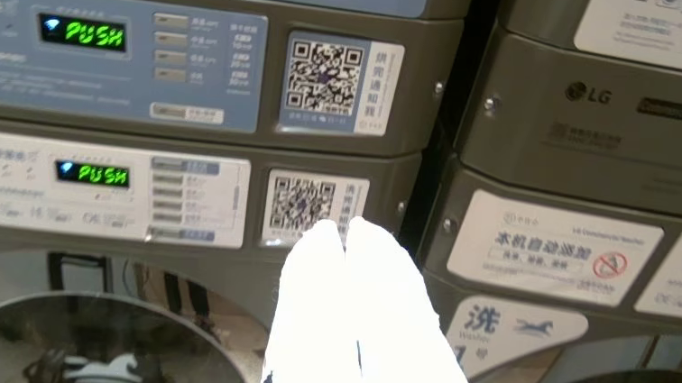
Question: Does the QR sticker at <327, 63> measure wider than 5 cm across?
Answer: Yes.

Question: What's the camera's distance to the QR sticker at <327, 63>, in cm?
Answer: 50.8 cm.

